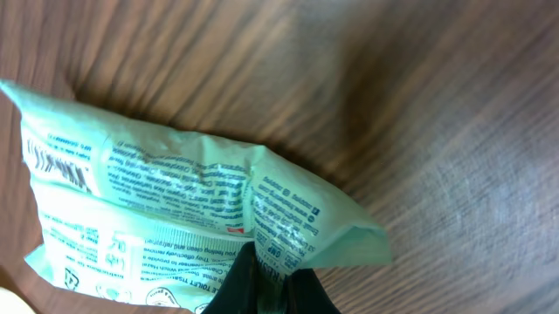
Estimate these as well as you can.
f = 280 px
(1) Relative to the hand, does the teal packet fall on the left or right?
Solution: Left.
